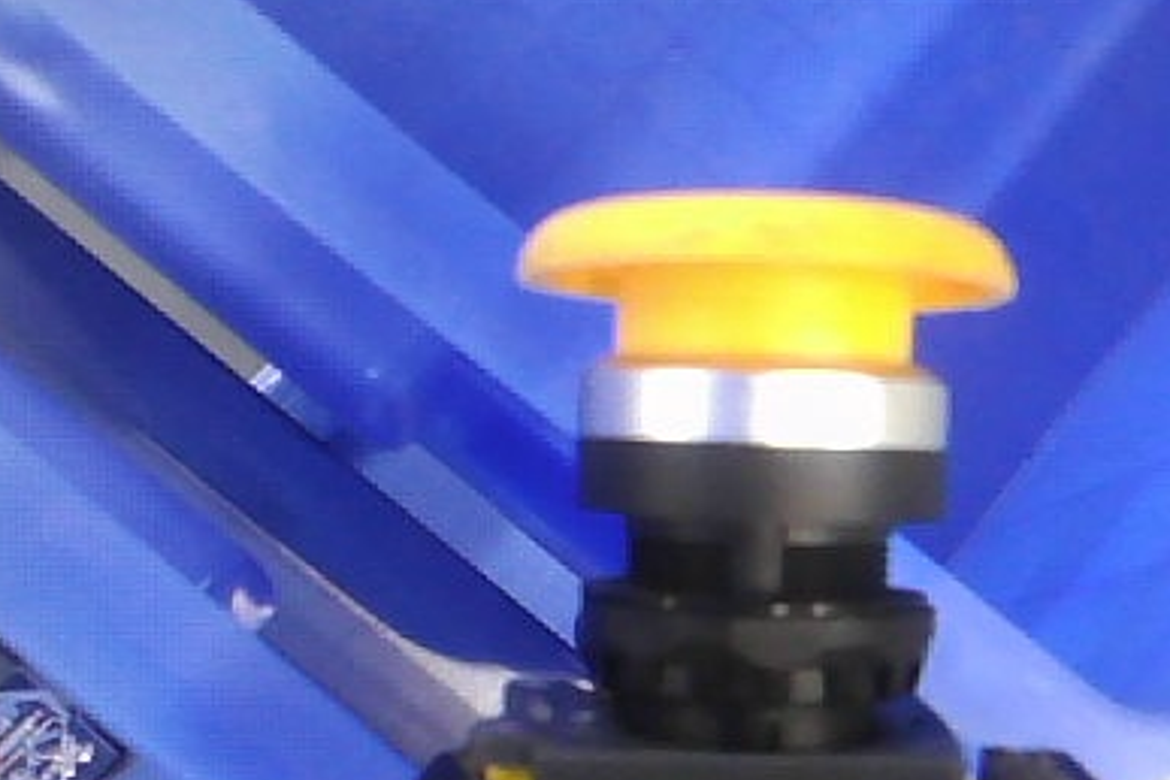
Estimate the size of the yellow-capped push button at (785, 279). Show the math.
True size ~ 3.8 cm
Edges: (521, 274), (1013, 285)
Size in pixels = sqrt((1013 - 521)**2 + (285 - 274)**2) = 492 px
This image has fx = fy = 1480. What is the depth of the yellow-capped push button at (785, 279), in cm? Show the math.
Depth = focal length * true size / size in pixels = 1480 * 3.8 / 492 = 11.4 cm
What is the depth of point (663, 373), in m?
0.108
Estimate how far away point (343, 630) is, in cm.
18.9
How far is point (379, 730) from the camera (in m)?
0.156
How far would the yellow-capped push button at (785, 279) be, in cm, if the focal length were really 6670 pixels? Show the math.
Depth = focal length * true size / size in pixels = 6670 * 3.8 / 492 = 51.5 cm
